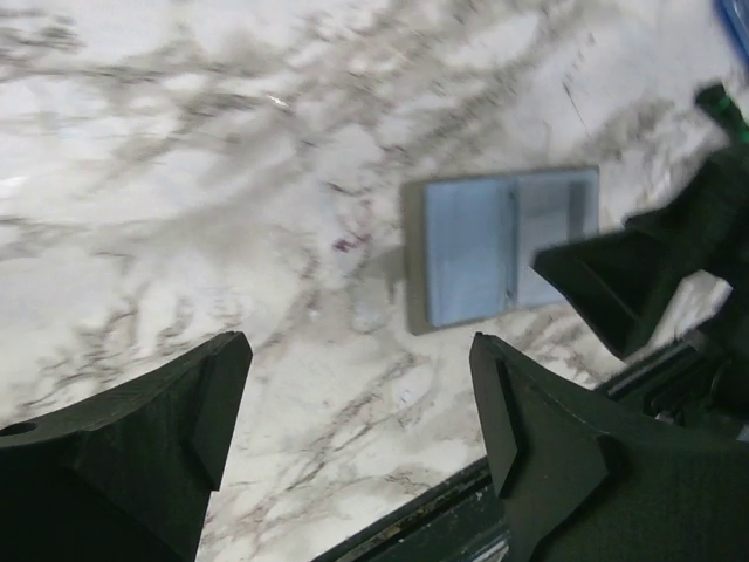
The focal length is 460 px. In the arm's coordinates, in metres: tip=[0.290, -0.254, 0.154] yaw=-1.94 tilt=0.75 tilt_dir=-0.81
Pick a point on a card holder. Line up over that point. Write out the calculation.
Card holder: pixel (476, 231)
Where the gripper would land: (280, 273)
Error right in the picture: about 0.127 m
Error up in the picture: about 0.023 m
Picture right, in the arm's axes = (cos(yaw), sin(yaw)) = (cos(-1.94), sin(-1.94)) = (-0.361, -0.933)
Picture up, in the arm's axes = (-sin(yaw), cos(yaw)) = (0.933, -0.361)
Move = error right * picture right + error up * picture up = 0.127 * (-0.361, -0.933) + 0.023 * (0.933, -0.361) = (-0.024, -0.127) m
Goal = tip + move = (0.290, -0.254) + (-0.024, -0.127) = (0.266, -0.381) m
Distance to move = sqrt((-0.024)^2 + (-0.127)^2) = 0.129 m
Lined up to begin with (within 0.02 m)? 0.129 >= 0.02, so no
